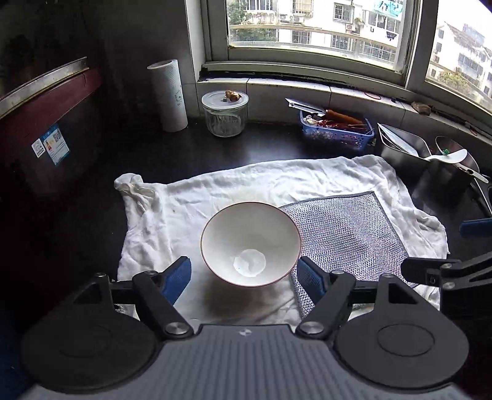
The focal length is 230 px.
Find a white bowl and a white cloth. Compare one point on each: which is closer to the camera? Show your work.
White bowl: at (250, 243), depth ≈ 30.2 cm
White cloth: at (168, 217), depth ≈ 35.9 cm
Depths: 30.2 < 35.9
Closer: white bowl
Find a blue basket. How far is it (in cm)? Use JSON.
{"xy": [354, 141], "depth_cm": 44.0}
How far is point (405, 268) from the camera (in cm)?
14.8
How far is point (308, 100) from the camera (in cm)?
49.1
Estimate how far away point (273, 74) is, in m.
0.51
